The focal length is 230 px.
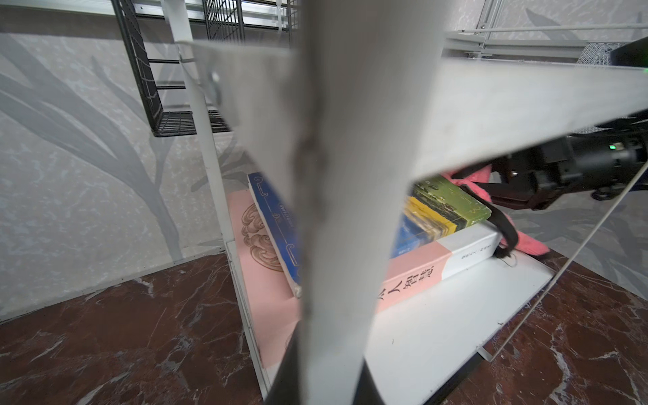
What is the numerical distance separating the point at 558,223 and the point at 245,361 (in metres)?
0.78

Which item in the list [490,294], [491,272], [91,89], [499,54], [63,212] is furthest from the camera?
[499,54]

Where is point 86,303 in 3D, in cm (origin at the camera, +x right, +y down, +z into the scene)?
(-38.7, 15.5, 36.9)

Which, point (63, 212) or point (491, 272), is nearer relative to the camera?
point (491, 272)

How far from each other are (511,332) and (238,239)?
1.465 feet

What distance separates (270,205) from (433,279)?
169 mm

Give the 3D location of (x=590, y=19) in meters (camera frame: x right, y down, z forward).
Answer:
(0.562, -0.360, 0.476)

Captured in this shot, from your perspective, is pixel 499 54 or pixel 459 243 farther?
pixel 499 54

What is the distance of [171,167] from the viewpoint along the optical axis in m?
0.40

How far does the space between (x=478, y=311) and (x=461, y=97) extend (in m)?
0.22

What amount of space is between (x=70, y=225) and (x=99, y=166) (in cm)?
10.4

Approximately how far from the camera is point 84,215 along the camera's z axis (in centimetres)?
36.1

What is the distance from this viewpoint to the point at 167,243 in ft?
1.47

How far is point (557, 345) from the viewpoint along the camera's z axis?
14.06 inches

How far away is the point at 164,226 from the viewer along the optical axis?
1.421 feet

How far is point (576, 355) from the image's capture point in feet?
1.14

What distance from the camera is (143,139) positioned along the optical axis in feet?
1.18

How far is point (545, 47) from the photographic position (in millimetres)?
528

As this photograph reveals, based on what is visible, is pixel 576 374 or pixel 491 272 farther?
pixel 576 374

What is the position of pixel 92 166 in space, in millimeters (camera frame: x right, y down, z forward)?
(-349, -50, 341)

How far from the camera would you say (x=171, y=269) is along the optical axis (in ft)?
1.42

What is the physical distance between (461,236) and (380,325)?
114 mm

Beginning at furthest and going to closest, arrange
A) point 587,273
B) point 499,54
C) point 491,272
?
point 499,54
point 587,273
point 491,272
